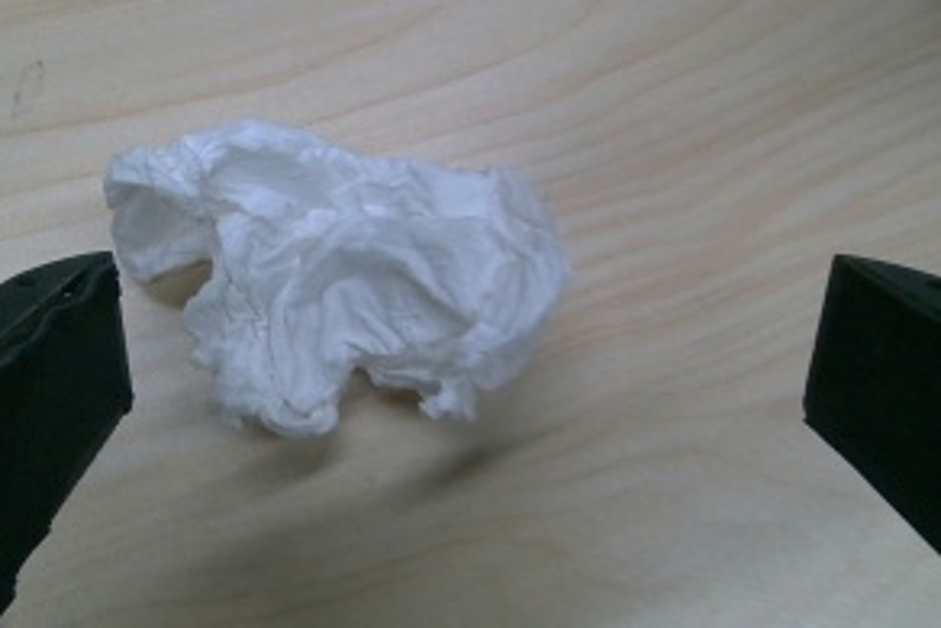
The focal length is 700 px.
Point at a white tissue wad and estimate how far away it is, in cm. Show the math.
Location: (391, 265)
Edges: (297, 437), (352, 152)
Span in the image = sqrt((352 - 297)^2 + (437 - 152)^2) = 290 px
Actual span: about 5.4 cm
Distance = focal length * actual span / span in the image = 700 * 5.4 / 290 = 13.0 cm
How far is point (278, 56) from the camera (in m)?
0.169
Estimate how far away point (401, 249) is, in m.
0.124
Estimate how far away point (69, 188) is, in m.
0.150
